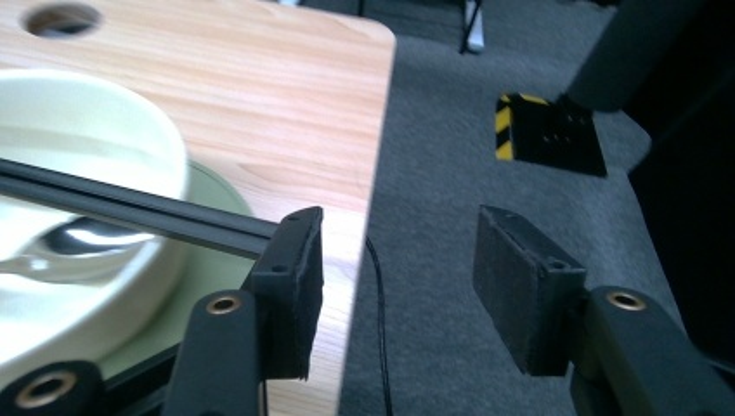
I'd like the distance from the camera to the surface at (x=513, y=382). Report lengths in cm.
80.9 cm
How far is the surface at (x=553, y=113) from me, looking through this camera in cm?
132.2 cm
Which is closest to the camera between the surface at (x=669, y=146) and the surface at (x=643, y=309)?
the surface at (x=643, y=309)
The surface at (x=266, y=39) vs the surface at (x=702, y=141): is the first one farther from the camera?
no
